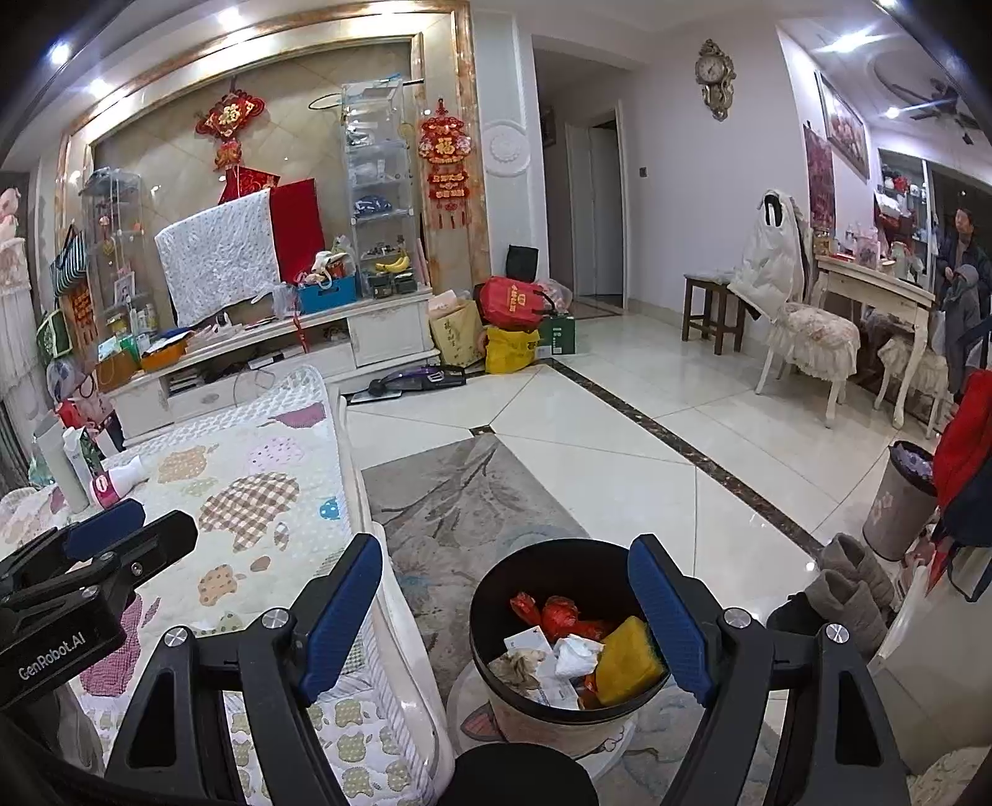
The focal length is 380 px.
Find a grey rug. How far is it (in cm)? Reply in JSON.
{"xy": [452, 508], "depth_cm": 109.1}
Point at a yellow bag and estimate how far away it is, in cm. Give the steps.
Location: (508, 351)
Edges: (486, 349), (535, 350)
Span in the image = sqrt((535 - 486)**2 + (350 - 349)**2) = 49 px
Actual span ~ 25.6 cm
Depth = focal length * actual span / span in the image = 380 * 25.6 / 49 = 198.5 cm
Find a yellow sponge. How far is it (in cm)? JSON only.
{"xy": [632, 667], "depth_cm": 29.4}
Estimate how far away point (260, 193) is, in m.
1.449
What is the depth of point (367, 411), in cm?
171.7
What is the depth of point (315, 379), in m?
0.641
